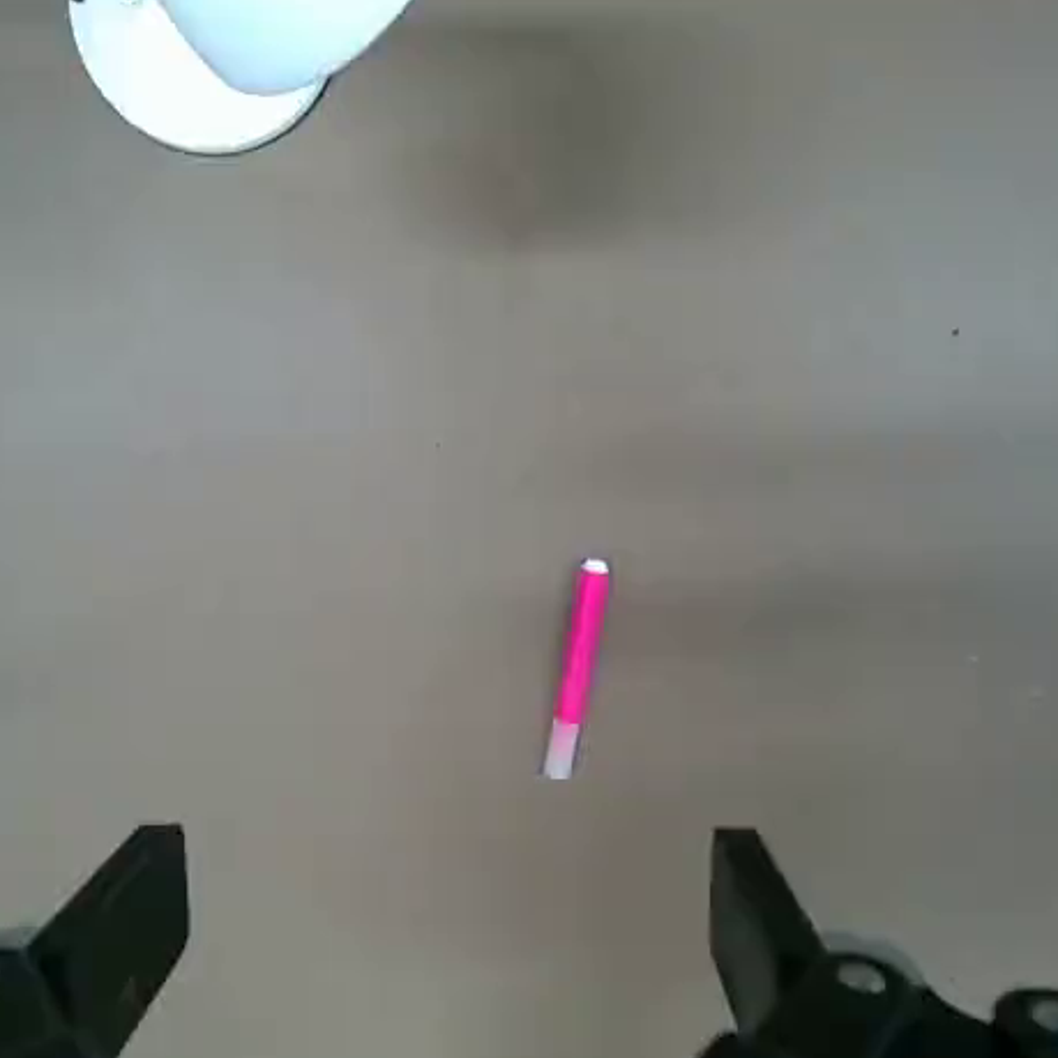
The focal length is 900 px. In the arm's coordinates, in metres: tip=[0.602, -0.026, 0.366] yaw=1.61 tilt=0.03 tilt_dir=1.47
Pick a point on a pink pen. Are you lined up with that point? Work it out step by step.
Pink pen: at (575, 669)
Going straight down, the gripper lands at: (480, 557)
Gap right in the picture ~ 0.054 m
Gap up in the picture ~ -0.065 m
Picture right, in the arm's axes = (cos(yaw), sin(yaw)) = (cos(1.61), sin(1.61)) = (-0.039, 0.999)
Picture up, in the arm's axes = (-sin(yaw), cos(yaw)) = (-0.999, -0.039)
Move = gap right * picture right + gap up * picture up = 0.054 * (-0.039, 0.999) + (-0.065) * (-0.999, -0.039) = (0.063, 0.056) m
Target = tip + move = (0.602, -0.026) + (0.063, 0.056) = (0.665, 0.030) m
Length of the move = sqrt(0.063**2 + 0.056**2) = 0.084 m
Lined up (within 0.02 m)? 0.084 >= 0.02, so no
